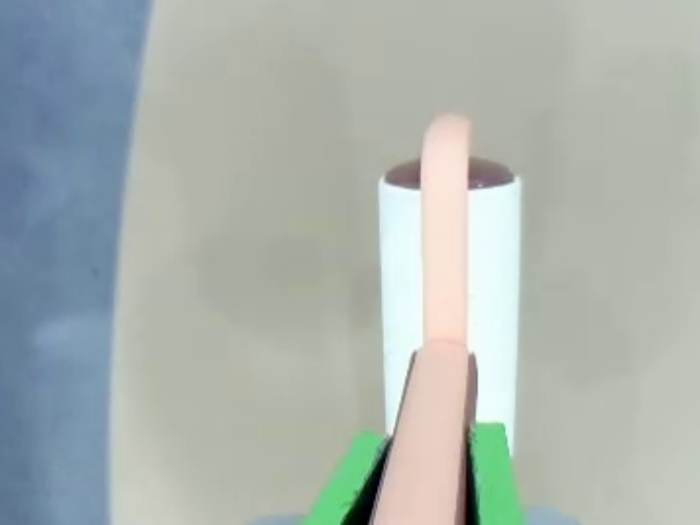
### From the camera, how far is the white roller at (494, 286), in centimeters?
Roughly 20.3 cm from the viewpoint.

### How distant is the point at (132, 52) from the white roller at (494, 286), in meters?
Around 0.999 m.

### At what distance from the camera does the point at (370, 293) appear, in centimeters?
Looks like 30.6 cm.

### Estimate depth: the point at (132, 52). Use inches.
Its depth is about 41.8 in.

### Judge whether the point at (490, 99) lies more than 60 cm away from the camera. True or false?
False

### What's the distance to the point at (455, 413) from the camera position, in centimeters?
Roughly 15.5 cm.

